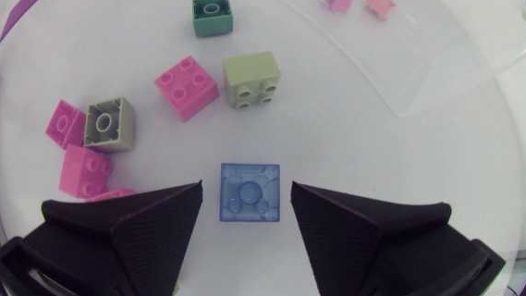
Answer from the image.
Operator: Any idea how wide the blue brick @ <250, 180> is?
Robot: Probably around 1.2 in.
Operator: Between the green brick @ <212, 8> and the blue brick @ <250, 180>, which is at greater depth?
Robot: The green brick sits farther back.
